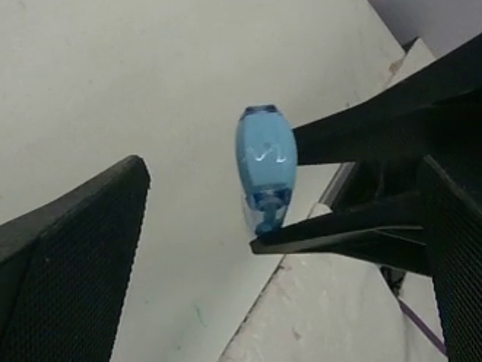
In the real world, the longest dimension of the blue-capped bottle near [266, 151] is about 36 mm.
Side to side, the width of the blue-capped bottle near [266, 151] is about 16 mm.
